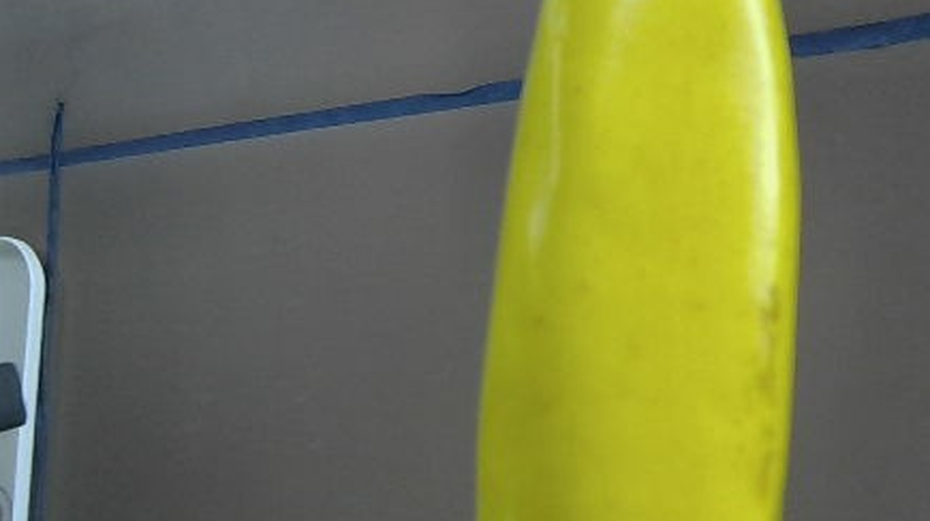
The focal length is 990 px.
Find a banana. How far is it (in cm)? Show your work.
Location: (640, 351)
Edge pixels: (497, 272), (796, 286)
Size in the image = √((796 - 497)² + (286 - 272)²) = 299 px
Actual size ≈ 3.8 cm
Distance from the camera = focal length × actual size / size in the image = 990 × 3.8 / 299 = 12.6 cm
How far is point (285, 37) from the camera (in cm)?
53.9
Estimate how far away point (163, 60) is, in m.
0.587
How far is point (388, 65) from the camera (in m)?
0.501
